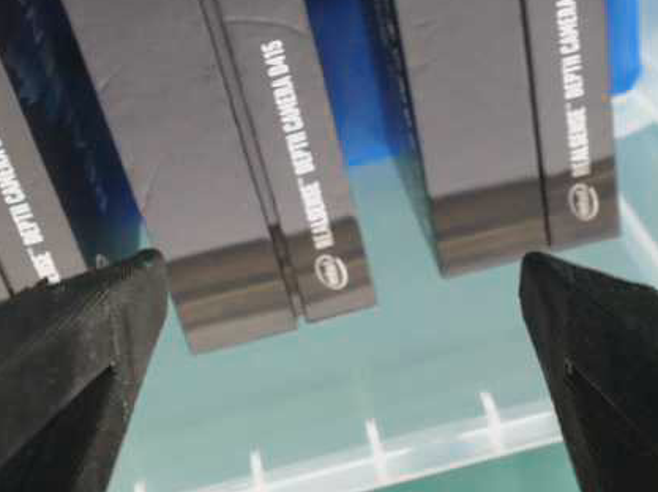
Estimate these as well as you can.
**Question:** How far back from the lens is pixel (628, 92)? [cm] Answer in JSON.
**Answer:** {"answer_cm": 35.8}

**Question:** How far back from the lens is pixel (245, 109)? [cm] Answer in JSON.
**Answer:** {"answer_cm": 25.0}

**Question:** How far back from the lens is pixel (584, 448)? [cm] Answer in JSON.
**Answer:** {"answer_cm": 13.8}

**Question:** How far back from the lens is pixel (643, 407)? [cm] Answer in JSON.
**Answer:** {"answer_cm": 11.5}

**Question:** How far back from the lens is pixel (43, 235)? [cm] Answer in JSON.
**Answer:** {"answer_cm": 26.1}

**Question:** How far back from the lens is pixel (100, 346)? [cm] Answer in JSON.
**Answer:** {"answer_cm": 13.4}

